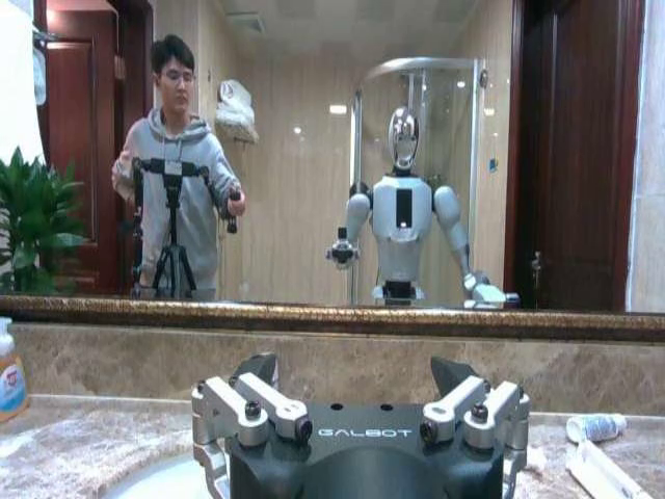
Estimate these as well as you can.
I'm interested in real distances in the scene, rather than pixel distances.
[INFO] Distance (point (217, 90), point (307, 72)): 0.73 m
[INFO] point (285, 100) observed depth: 2.34 m
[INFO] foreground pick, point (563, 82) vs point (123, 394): point (123, 394)
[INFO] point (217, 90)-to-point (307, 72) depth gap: 0.51 m
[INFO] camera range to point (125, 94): 1.52 m
